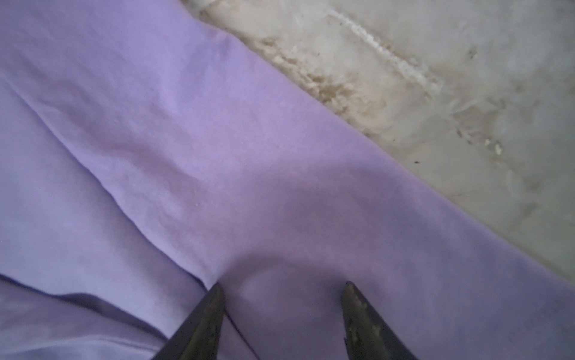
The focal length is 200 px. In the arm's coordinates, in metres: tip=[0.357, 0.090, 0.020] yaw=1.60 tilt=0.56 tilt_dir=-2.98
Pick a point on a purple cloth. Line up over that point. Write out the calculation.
Purple cloth: at (174, 164)
Spot straight below the gripper: (281, 290)
Error right in the image ≈ -0.052 m
Error up in the image ≈ 0.058 m
Image right, in the arm's axes = (cos(yaw), sin(yaw)) = (cos(1.60), sin(1.60)) = (-0.029, 1.000)
Image up, in the arm's axes = (-sin(yaw), cos(yaw)) = (-1.000, -0.029)
Move = error right * image right + error up * image up = -0.052 * (-0.029, 1.000) + 0.058 * (-1.000, -0.029) = (-0.056, -0.054) m
Goal = tip + move = (0.357, 0.090) + (-0.056, -0.054) = (0.301, 0.036) m
Distance to move = sqrt((-0.056)^2 + (-0.054)^2) = 0.078 m
Lined up before moving (within 0.02 m)? 0.078 >= 0.02, so no
